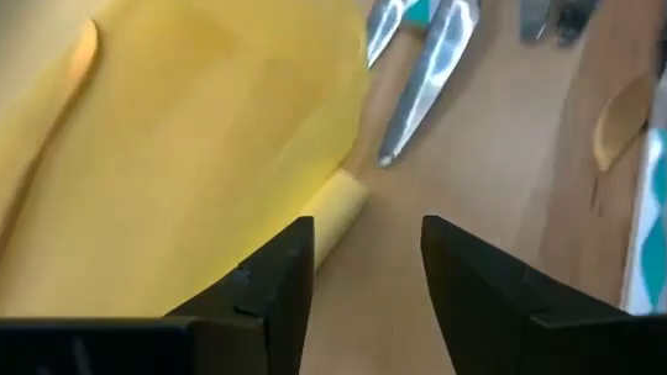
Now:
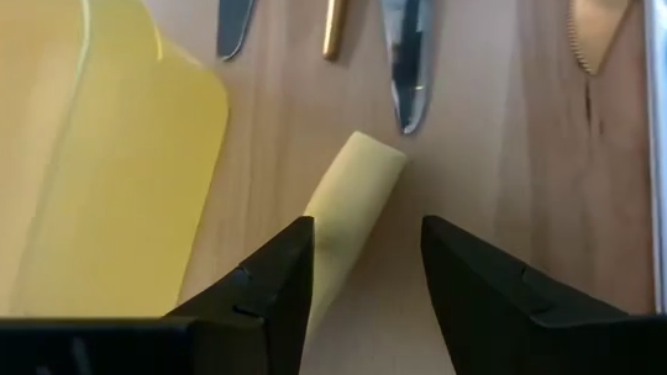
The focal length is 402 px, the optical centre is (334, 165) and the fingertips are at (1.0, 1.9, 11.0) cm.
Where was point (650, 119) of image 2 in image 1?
[634, 214]
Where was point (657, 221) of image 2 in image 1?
[626, 283]
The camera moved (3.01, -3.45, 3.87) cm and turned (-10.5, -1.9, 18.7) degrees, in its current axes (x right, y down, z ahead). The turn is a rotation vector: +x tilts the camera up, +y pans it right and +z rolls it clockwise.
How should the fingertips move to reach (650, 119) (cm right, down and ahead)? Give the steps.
In image 1: (634, 214)
Lens distortion: small
Corrected for the turn = (634, 214) rotated by (10.5, 1.9, -18.7) degrees = (648, 36)
Disparity in y = 36 - 119 = -83 px
Pixels from centre = 36 - 165 = -129 px
Depth = (focal length * move down - pixels from centre * move ahead) / disparity = (402 * (-3.45) - (-129) * 3.87) / (-83) = (-1386.9 - (-499.23)) / (-83) = -887.67 / (-83) = 10.7 cm
Right of the camera = (x - centre x) * depth / focal length = (650 - 334) * 10.7 / 402 = 8.4 cm
Down from the camera = (y - centre y) * depth / focal length = (119 - 165) * 10.7 / 402 = -1.2 cm
From the fingertips = (right, down, depth) - fingertips = (8.4, -1.2, 10.7) - (1.0, 1.9, 11.0) = (7.4, -3.1, -0.3) cm
Between the fingers? no
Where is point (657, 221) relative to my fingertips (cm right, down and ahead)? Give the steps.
In image 1: (626, 283)
Lens distortion: small
Corrected for the turn = (626, 283) rotated by (10.5, 1.9, -18.7) degrees = (653, 108)
Disparity in y = 108 - 221 = -113 px
Pixels from centre = 108 - 165 = -57 px
Depth = (focal length * move down - pixels from centre * move ahead) / disparity = (402 * (-3.45) - (-57) * 3.87) / (-113) = (-1386.9 - (-220.59)) / (-113) = -1166.31 / (-113) = 10.3 cm
Right of the camera: about 8.4 cm
Down from the camera: about 1.5 cm
From the fingertips = (right, down, depth) - fingertips = (8.4, 1.5, 10.3) - (1.0, 1.9, 11.0) = (7.4, -0.4, -0.7) cm
Between the fingers? no
